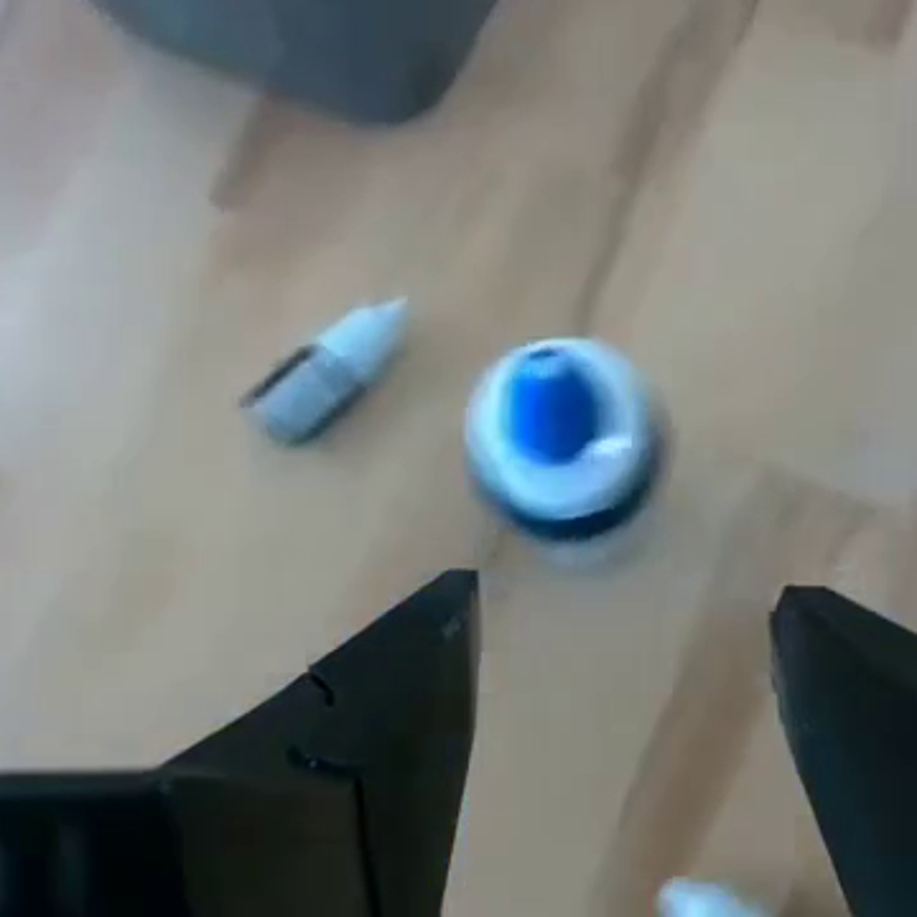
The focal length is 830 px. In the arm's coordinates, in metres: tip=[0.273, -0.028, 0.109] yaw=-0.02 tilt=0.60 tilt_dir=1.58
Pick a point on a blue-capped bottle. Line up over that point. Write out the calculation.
Blue-capped bottle: pixel (564, 421)
Going straight down, the gripper lands at: (607, 643)
Offset right in the image ≈ -0.009 m
Offset up in the image ≈ 0.030 m
Image right, in the arm's axes = (cos(yaw), sin(yaw)) = (cos(-0.02), sin(-0.02)) = (1.000, -0.020)
Image up, in the arm's axes = (-sin(yaw), cos(yaw)) = (0.020, 1.000)
Move = offset right × image right + offset up × image up = -0.009 × (1.000, -0.020) + 0.030 × (0.020, 1.000) = (-0.008, 0.030) m
New position = tip + move = (0.273, -0.028) + (-0.008, 0.030) = (0.265, 0.002) m
Length of the move = √((-0.008)² + 0.030²) = 0.031 m
Lined up to begin with (within 0.02 m)? 0.031 ≥ 0.02, so no
